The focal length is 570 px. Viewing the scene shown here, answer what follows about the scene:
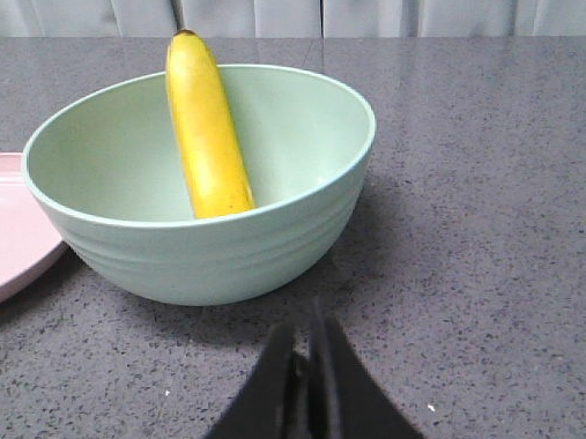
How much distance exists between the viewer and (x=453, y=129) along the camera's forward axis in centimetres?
51.7

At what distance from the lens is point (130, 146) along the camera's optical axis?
39.9cm

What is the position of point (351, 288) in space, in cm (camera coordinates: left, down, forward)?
(-3.6, 4.2, 35.1)

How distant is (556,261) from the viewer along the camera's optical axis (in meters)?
0.36

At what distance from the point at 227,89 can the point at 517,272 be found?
0.23 m

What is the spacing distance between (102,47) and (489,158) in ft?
1.78

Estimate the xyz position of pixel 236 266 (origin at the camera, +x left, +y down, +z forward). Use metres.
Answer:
(0.027, 0.022, 0.272)

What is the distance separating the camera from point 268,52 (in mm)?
716

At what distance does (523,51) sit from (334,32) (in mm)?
235

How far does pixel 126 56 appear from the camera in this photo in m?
0.73

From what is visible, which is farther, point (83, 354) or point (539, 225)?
point (539, 225)

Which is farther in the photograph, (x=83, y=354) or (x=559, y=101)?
(x=559, y=101)

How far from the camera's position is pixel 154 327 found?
0.33 m

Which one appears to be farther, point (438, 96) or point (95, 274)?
point (438, 96)

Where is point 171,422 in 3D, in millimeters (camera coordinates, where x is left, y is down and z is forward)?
(59, 98, 280)

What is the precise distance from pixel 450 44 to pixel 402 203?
365 mm

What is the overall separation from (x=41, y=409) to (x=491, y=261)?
0.893 feet

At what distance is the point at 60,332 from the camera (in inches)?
13.17

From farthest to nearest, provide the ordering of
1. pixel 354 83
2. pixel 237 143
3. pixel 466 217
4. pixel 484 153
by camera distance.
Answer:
pixel 354 83 > pixel 484 153 > pixel 466 217 > pixel 237 143

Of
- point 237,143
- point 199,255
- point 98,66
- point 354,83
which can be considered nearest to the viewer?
point 199,255

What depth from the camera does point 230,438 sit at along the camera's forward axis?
0.244ft

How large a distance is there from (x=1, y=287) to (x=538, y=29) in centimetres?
65.6

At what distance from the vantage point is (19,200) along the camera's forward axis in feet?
1.46
